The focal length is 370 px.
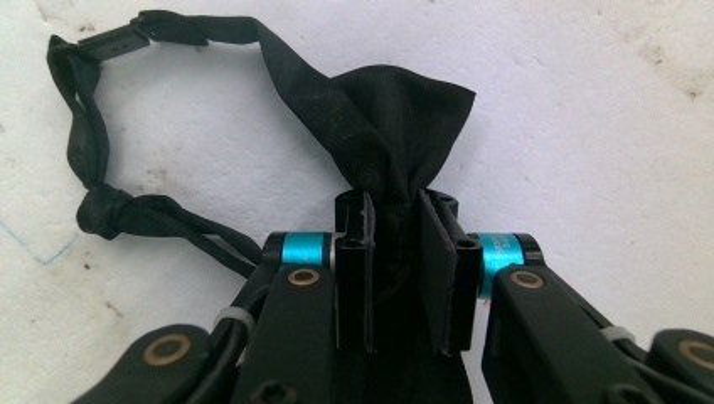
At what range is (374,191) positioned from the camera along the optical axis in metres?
0.09

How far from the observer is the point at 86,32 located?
0.387 feet

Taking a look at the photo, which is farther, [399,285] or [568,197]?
[568,197]

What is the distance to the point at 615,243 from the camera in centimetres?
11.3

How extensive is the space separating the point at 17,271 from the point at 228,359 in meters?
0.10

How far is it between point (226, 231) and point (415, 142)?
0.06m

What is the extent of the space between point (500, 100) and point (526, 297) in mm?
74

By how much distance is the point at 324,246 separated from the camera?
0.262 feet

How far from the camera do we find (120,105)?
0.12 meters

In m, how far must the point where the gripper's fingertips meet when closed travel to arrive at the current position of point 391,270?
0.03

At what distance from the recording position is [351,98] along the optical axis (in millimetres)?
88

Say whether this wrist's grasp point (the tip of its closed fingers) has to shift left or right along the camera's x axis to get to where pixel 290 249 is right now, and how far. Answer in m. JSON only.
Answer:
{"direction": "left", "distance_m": 0.024}

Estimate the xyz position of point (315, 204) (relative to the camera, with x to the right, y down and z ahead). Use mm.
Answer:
(-13, 1, 114)

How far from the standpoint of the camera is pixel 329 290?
0.07 metres

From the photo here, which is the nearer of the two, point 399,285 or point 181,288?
point 399,285

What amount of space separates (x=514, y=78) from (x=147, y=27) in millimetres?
107

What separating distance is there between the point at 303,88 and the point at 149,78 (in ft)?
0.20

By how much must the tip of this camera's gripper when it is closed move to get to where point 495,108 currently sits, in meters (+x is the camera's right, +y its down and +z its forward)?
(0.035, -0.037, 0.003)

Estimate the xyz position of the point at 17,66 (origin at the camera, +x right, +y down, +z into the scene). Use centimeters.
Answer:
(-10.9, -4.4, 11.7)

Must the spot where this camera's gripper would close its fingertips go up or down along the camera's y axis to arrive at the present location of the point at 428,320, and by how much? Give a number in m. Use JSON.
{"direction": "down", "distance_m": 0.019}

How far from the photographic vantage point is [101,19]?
0.388ft

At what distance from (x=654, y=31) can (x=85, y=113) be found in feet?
0.57

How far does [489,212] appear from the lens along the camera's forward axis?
0.373 ft

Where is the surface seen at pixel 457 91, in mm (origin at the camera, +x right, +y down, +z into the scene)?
(25, -27, 90)

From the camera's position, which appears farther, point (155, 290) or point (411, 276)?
point (155, 290)
